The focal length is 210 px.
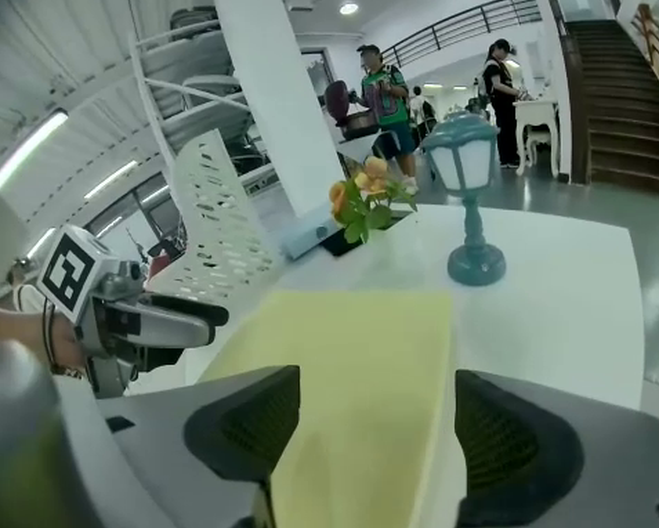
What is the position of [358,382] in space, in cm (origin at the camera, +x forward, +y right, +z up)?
(17.1, 2.3, -10.6)

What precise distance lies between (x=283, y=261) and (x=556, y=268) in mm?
488

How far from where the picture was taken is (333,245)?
453 mm

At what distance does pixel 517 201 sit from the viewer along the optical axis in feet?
3.921

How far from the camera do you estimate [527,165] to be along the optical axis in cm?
161.7

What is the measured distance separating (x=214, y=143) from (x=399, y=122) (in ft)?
6.453

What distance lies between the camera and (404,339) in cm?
18.5

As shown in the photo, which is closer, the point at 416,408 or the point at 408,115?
the point at 416,408

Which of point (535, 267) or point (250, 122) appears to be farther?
point (250, 122)

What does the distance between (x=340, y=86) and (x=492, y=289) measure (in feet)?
5.566

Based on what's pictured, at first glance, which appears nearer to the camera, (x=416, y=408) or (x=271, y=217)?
(x=416, y=408)

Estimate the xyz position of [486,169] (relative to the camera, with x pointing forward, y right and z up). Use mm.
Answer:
(147, 139, 89)

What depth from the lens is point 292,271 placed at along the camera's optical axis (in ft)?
1.447

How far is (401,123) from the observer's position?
1.705m

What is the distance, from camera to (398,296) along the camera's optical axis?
22.9 cm

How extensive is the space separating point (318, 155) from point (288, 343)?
90.7 cm

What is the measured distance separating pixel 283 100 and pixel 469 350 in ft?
3.504

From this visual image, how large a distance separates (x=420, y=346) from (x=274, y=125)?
3.238 ft

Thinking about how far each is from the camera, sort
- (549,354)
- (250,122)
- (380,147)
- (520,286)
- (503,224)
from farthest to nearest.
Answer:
(380,147)
(250,122)
(503,224)
(520,286)
(549,354)

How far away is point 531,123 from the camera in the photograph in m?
1.178

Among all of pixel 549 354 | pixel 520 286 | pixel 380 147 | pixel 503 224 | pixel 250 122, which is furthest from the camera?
pixel 380 147

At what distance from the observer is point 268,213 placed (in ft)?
4.710

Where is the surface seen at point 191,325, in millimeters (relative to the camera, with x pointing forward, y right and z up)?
(161, -116, -49)
